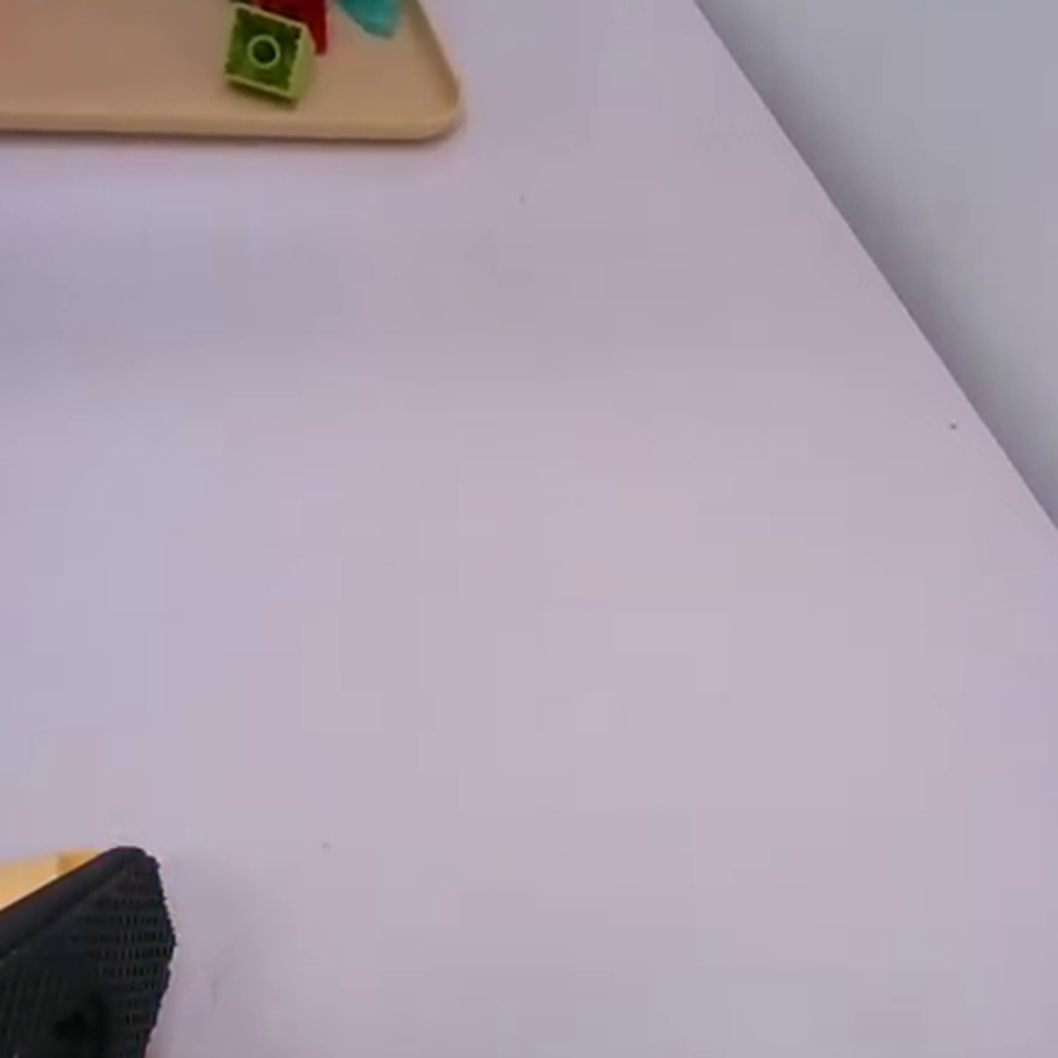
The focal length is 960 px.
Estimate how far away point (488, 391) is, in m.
0.385
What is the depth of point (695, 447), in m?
0.401
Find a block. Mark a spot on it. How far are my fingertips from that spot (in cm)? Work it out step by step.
Where the fingertips would meet: at (624, 898), depth ≈ 9.5 cm
Block: at (269, 54), depth ≈ 43.3 cm
Ahead = object depth − fingertip depth = 43.3 − 9.5 = 33.8 cm
Right of the fingertips ≈ -16.0 cm
Down from the fingertips ≈ -26.0 cm
Total distance = √(ahead² + right² + down²) = √(33.8² + (-16.0)² + (-26.0)²) = 45.5 cm
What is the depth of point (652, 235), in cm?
47.2
